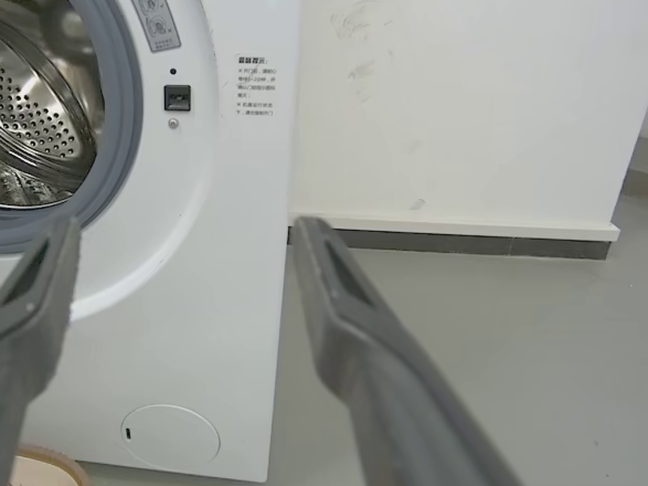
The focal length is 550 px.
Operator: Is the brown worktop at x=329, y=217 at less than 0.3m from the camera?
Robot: Brown worktop not visible.
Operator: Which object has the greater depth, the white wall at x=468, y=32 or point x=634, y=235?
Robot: point x=634, y=235
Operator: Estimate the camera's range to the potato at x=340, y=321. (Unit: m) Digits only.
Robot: No potato in view.
